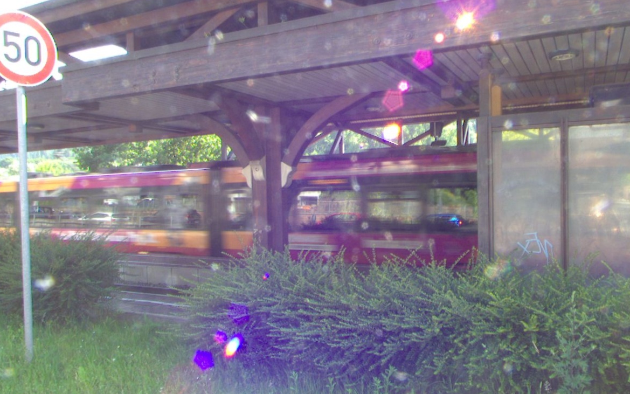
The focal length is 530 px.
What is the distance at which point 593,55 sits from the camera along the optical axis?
15.8 feet

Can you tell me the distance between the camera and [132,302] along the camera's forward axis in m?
9.89

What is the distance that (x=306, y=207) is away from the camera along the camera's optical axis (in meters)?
16.1

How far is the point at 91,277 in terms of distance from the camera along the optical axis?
19.9ft

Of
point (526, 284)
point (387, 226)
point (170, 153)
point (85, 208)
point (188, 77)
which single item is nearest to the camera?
point (526, 284)

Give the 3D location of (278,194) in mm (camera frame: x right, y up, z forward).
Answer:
(-492, 37, 7178)

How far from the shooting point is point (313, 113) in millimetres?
7934

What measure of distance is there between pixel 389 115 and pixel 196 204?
1172 centimetres

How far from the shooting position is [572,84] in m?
6.05

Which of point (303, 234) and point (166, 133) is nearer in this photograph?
point (166, 133)

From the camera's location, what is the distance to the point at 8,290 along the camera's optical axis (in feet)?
20.4

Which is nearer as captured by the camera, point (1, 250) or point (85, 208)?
point (1, 250)

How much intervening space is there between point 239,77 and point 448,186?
991 centimetres

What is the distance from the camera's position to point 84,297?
5900 millimetres

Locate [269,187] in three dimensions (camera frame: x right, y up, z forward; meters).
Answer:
(-0.62, 0.13, 7.19)

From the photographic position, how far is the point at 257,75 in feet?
16.5

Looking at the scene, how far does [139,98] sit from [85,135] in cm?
390

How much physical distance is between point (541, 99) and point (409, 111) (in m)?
1.77

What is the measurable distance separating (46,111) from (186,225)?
38.7 feet

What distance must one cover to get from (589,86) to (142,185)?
16.5 metres

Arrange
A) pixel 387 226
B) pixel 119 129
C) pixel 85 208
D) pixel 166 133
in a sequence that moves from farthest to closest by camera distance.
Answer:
pixel 85 208, pixel 387 226, pixel 166 133, pixel 119 129

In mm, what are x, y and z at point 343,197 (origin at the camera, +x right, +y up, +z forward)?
(983, -3, 18219)

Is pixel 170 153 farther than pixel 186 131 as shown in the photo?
Yes
